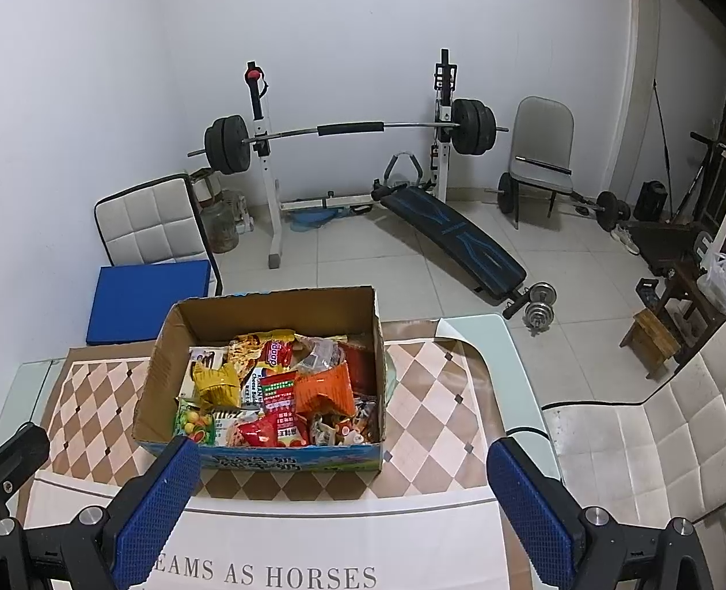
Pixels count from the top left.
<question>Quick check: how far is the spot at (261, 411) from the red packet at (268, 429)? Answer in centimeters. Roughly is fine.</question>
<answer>Roughly 4 cm in a straight line.</answer>
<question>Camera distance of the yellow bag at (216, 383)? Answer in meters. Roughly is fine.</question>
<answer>About 0.45 m from the camera.</answer>
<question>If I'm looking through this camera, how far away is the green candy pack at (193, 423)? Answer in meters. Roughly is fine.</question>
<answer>Around 0.44 m.</answer>
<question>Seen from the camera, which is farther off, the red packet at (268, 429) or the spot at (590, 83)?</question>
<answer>The spot at (590, 83), by depth.</answer>
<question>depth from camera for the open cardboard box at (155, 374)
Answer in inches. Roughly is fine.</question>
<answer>18 in, roughly.</answer>
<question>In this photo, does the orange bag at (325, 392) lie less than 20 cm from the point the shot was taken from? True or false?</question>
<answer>False.</answer>
